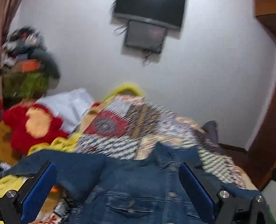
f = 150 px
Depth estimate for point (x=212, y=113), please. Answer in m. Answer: 1.792
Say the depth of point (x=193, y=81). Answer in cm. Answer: 164.6
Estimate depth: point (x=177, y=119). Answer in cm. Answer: 96.3
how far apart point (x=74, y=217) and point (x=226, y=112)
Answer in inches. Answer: 81.7
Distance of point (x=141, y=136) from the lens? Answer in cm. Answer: 68.7
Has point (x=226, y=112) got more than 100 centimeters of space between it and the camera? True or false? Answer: True
